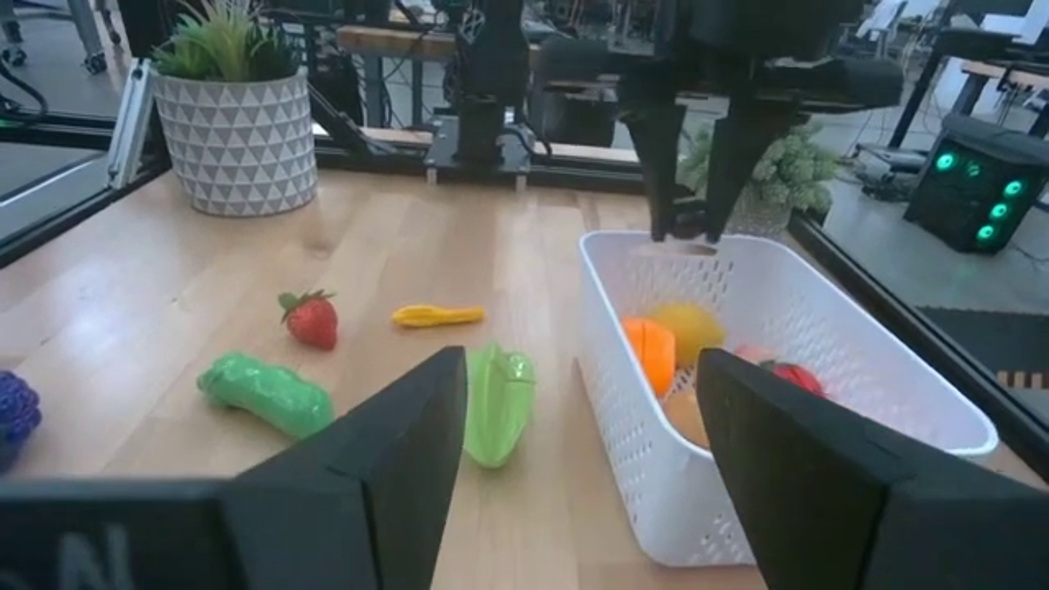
Which side of the red strawberry seen at (312, 318), right or left as the camera sees it, would you poke so that it slides farther from the lemon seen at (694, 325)?
A) left
B) right
-> B
To guard the red strawberry seen at (312, 318) against a sideways collision with the light-green plastic wedge, on which side of the red strawberry seen at (312, 318) should a bumper go, right or left?
A) left
B) right
-> B
Which way, left or right in the camera's view, would the lemon move if kicked on the side turned toward the light-green plastic wedge?
A) left
B) right
-> B
